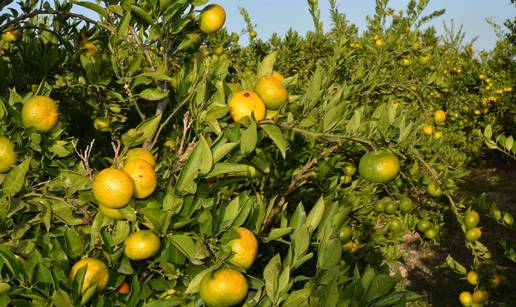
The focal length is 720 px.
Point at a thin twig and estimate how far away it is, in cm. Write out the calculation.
Location: (86, 158)
Edges: (86, 146), (91, 181)
Size in pixels = sqrt((91 - 86)**2 + (181 - 146)**2) = 35 px
Real size ~ 5.9 cm
Depth = focal length * real size / size in pixels = 720 * 5.9 / 35 = 121.4 cm
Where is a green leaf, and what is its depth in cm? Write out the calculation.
Location: (272, 277)
Edges: (271, 301), (276, 254)
Size in pixels = sqrt((276 - 271)**2 + (301 - 254)**2) = 47 px
Real size ~ 7.7 cm
Depth = focal length * real size / size in pixels = 720 * 7.7 / 47 = 118.0 cm
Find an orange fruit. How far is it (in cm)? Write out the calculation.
Location: (243, 248)
Edges: (243, 267), (244, 228)
Size in pixels = sqrt((244 - 243)**2 + (267 - 228)**2) = 39 px
Real size ~ 6.4 cm
Depth = focal length * real size / size in pixels = 720 * 6.4 / 39 = 118.2 cm
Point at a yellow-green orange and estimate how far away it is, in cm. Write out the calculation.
Location: (113, 188)
Edges: (95, 178), (131, 197)
Size in pixels = sqrt((131 - 95)**2 + (197 - 178)**2) = 41 px
Real size ~ 6.4 cm
Depth = focal length * real size / size in pixels = 720 * 6.4 / 41 = 112.4 cm
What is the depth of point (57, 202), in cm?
124.5
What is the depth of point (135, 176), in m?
1.158
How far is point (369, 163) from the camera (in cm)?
147.7
